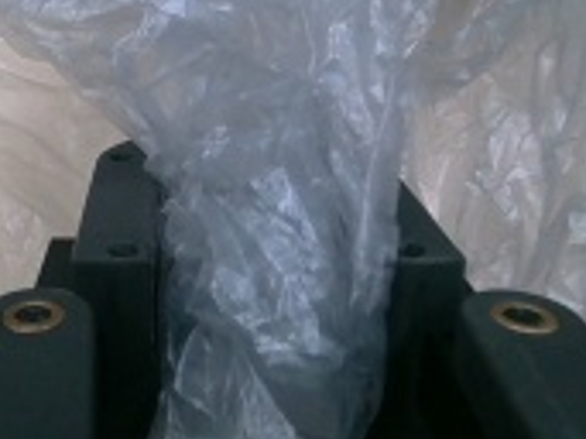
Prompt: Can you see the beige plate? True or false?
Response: false

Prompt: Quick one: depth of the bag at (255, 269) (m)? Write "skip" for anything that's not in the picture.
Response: 0.087 metres

